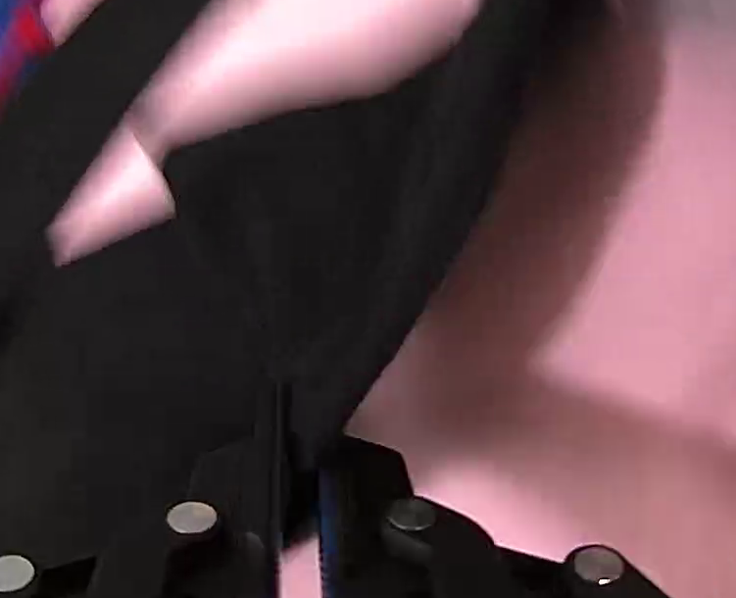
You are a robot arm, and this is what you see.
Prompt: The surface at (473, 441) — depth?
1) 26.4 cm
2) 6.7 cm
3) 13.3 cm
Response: 3

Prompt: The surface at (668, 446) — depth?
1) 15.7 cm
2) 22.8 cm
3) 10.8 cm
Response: 3

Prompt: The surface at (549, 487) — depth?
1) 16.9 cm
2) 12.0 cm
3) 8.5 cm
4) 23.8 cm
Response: 2

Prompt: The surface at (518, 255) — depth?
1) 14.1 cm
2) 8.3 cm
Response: 1

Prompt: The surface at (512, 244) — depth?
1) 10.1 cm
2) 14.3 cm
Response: 2

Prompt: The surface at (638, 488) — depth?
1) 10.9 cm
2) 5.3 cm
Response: 1

